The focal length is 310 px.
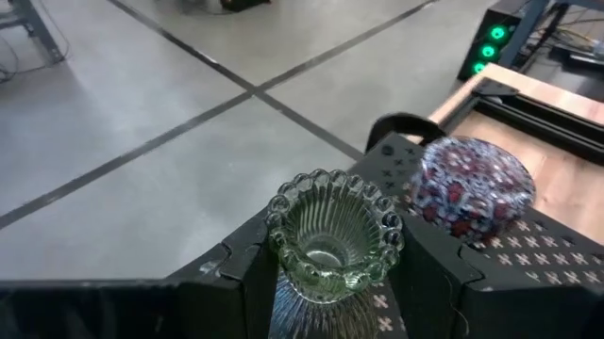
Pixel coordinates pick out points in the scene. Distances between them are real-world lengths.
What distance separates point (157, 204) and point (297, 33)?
199.8 centimetres

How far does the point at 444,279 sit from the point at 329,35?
292.0cm

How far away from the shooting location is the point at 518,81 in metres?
0.59

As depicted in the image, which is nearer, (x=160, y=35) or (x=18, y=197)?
(x=18, y=197)

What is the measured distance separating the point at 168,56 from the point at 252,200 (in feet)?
5.08

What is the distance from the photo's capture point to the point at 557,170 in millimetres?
437

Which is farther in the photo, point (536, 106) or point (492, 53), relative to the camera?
point (492, 53)

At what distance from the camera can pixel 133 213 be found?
129.8cm

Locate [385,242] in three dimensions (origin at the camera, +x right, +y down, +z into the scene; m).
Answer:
(0.023, 0.020, 0.086)

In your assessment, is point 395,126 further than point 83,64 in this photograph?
No

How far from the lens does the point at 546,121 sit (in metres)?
0.50

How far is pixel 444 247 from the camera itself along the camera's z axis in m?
0.07

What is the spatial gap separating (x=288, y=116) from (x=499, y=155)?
67.22 inches

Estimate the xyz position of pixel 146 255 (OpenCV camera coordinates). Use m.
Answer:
(-0.608, 0.319, 1.171)

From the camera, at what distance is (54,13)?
263.4 centimetres

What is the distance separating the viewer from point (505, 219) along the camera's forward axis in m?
0.16

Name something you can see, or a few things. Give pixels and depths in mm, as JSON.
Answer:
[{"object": "ribbed vase", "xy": [335, 234], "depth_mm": 101}, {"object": "mottled candle", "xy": [472, 186], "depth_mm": 166}]

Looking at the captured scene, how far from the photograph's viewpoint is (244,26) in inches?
106.57
